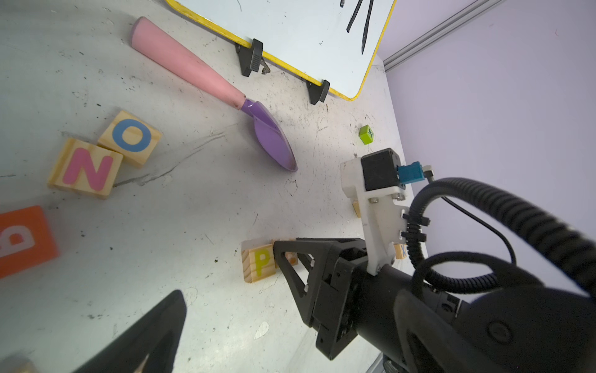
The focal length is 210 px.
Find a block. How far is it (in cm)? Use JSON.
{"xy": [88, 165], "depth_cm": 13.6}
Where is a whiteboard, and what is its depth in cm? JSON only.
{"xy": [299, 29], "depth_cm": 27.9}
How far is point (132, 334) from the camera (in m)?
0.07
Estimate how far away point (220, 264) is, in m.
0.20
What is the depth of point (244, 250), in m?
0.21
